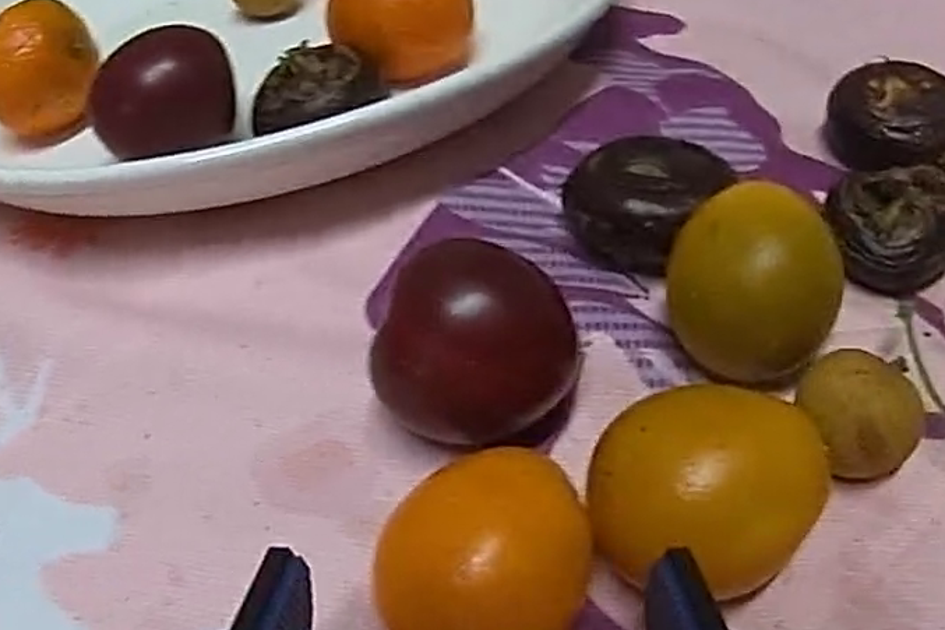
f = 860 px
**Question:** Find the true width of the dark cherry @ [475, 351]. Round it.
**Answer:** 4 cm

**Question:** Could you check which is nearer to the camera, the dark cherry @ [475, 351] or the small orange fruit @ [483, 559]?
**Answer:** the small orange fruit

